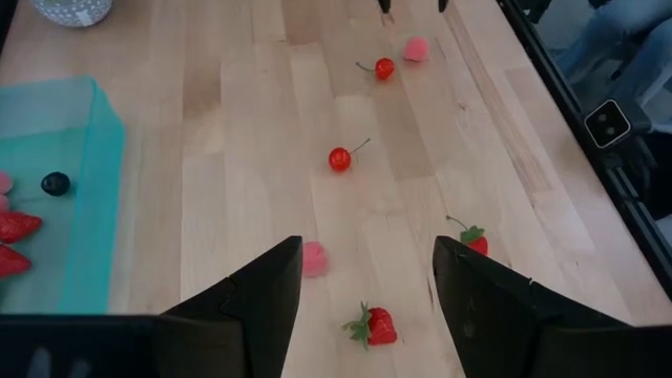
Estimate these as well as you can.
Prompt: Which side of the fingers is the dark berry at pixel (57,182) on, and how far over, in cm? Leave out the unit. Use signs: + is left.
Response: +30.7

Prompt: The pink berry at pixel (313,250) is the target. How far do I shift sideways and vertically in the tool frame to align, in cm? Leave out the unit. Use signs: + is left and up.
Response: (+3.5, -10.6)

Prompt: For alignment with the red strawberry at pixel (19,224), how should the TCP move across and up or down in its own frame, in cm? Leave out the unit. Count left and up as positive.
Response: (+32.7, -8.8)

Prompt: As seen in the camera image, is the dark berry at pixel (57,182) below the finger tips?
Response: no

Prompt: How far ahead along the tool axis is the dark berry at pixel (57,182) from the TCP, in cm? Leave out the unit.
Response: 23.8

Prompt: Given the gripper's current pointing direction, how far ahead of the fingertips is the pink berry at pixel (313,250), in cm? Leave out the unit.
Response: 18.7

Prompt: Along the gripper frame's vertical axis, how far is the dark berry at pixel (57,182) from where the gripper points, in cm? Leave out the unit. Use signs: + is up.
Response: -5.5

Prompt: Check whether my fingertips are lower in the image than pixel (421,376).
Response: no

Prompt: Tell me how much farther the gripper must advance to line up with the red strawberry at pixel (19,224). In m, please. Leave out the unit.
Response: 0.205

